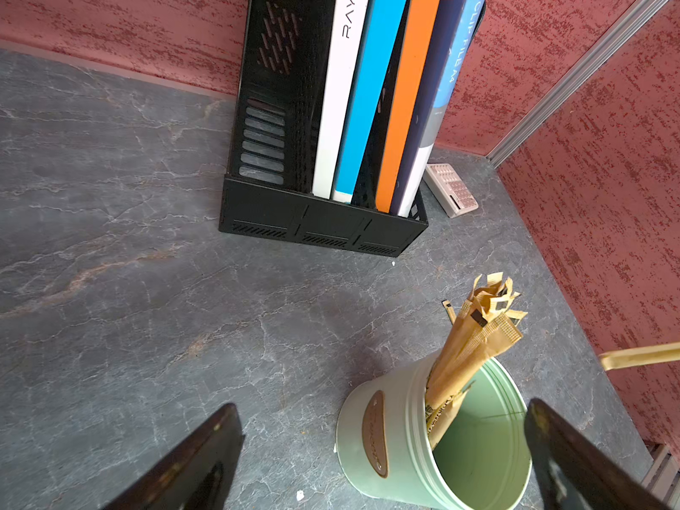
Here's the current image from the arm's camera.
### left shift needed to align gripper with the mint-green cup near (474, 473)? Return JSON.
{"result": false}

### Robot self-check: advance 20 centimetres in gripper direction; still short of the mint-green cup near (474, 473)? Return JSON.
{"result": false}

